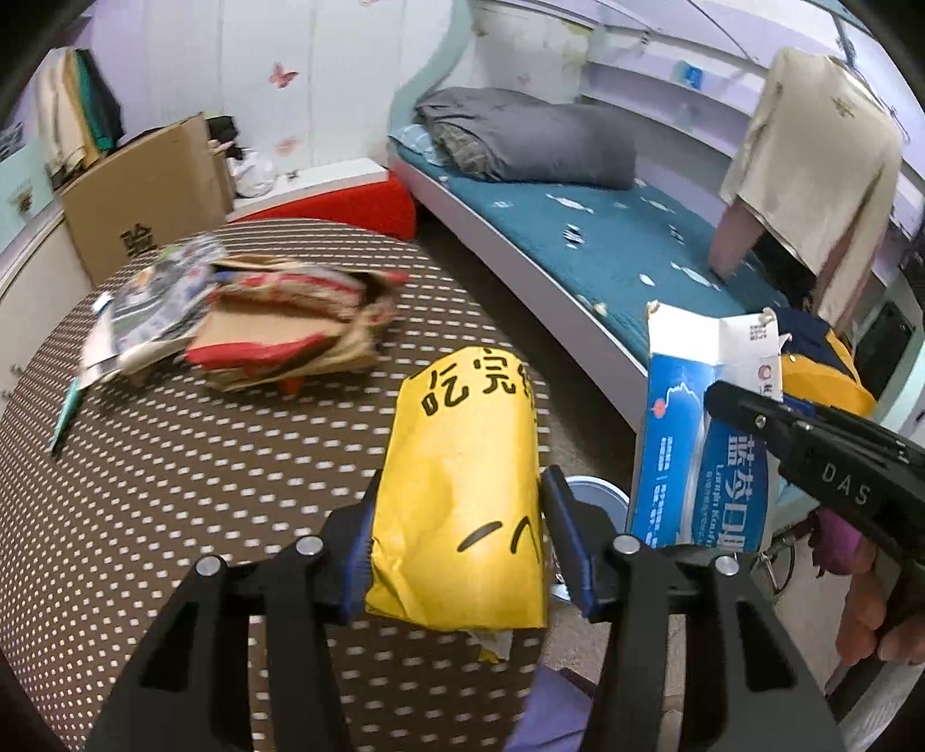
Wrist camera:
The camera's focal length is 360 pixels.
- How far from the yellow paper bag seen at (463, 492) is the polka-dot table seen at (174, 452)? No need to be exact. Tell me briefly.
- Roughly 7 inches in a straight line.
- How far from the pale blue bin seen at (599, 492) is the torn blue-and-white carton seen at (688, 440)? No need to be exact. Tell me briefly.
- Roughly 22 inches in a straight line.
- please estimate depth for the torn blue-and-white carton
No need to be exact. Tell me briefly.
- That's 6 inches.
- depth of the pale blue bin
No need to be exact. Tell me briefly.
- About 25 inches from the camera.
